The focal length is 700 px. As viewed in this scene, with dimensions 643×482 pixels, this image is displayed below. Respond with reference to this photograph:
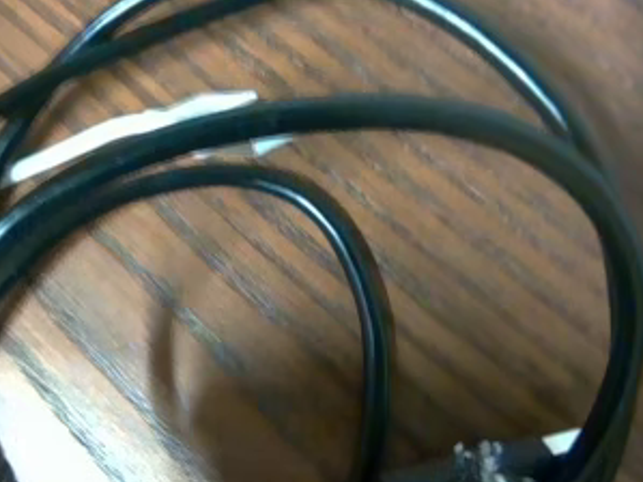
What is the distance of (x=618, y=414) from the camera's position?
12.5cm

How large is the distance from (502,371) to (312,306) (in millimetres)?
35

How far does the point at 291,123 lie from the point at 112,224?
1.57 inches

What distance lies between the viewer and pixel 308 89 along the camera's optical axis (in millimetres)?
139

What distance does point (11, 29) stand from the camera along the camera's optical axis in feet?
0.47

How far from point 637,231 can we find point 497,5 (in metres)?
0.05

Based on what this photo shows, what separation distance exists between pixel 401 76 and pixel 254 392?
0.07 m

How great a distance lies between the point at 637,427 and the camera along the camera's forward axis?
5.00 inches

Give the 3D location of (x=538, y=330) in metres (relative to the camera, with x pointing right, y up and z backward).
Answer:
(0.038, -0.016, -0.130)

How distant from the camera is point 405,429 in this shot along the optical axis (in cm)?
12.7

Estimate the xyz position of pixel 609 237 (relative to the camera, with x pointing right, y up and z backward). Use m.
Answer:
(0.050, 0.000, -0.132)

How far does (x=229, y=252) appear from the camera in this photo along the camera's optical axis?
13.3cm

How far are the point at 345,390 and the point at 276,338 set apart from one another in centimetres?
1.6

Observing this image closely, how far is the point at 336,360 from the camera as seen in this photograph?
12.9cm

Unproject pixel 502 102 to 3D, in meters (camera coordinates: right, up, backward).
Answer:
(0.033, 0.026, -0.138)

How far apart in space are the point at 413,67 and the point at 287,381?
0.212 ft

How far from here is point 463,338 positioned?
5.11 inches

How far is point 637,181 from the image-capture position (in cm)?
13.5
